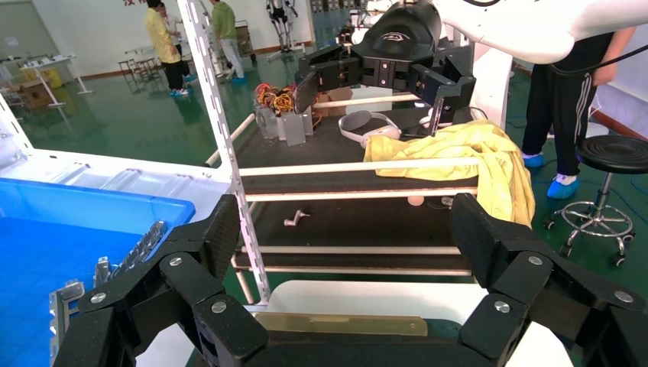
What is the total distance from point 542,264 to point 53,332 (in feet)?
1.667

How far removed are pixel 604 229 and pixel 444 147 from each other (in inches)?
56.66

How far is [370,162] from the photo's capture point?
44.53 inches

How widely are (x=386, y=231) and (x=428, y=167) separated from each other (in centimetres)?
65.9

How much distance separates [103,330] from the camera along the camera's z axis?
8.0 cm

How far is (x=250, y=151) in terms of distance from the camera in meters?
1.507

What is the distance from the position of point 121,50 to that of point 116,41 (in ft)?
0.430

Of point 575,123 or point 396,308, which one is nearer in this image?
point 396,308

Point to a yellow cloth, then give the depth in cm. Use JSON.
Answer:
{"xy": [474, 152], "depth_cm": 91.0}

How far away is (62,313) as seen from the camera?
400 millimetres

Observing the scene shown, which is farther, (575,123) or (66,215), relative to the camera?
(575,123)

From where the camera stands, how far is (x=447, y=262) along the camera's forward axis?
55.92 inches

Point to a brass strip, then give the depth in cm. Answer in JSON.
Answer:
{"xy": [344, 325], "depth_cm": 68.8}

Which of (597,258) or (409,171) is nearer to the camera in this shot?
(409,171)

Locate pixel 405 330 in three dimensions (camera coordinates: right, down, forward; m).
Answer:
(0.166, 0.295, 0.681)

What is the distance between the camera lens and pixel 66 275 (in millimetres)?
471

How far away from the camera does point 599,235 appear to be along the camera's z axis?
1643mm

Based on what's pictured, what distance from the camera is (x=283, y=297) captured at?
789 mm

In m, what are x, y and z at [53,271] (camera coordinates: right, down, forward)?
(-0.393, 0.121, 0.477)
